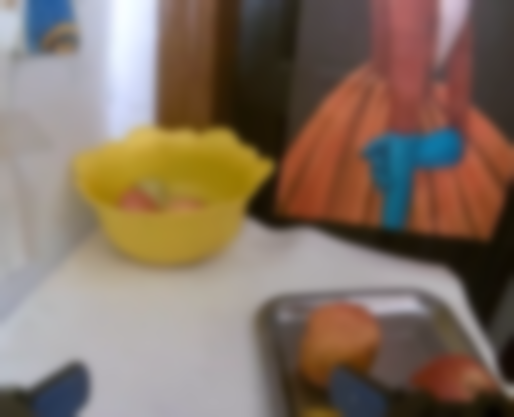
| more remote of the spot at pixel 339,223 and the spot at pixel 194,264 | The spot at pixel 339,223 |
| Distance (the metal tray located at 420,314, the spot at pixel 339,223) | 47 cm |
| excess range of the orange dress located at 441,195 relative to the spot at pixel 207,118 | 31 cm |
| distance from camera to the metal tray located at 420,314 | 36 cm |
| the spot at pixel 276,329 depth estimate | 32 cm |
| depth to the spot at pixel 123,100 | 49 cm |
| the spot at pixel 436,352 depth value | 31 cm |
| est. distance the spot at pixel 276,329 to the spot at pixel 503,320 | 96 cm |
